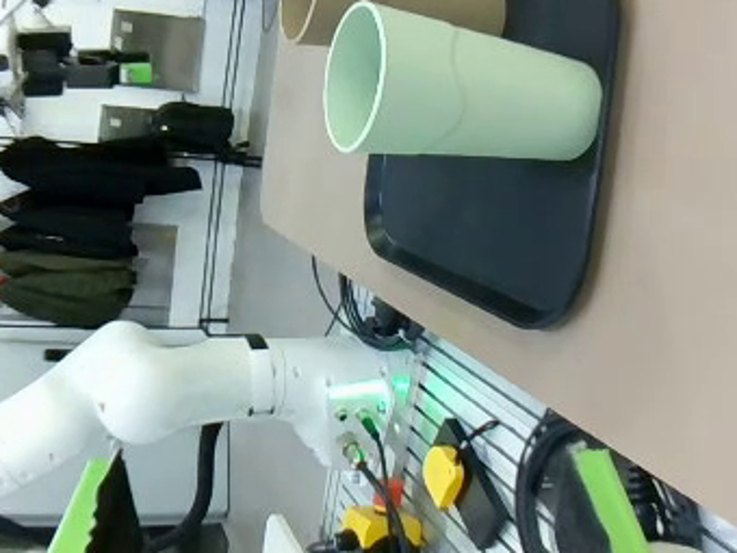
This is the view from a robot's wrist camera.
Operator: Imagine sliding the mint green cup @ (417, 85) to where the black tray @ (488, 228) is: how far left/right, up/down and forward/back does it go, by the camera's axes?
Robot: right 2.9 in, then down 2.8 in, then forward 7.2 in
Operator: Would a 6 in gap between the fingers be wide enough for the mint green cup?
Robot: yes
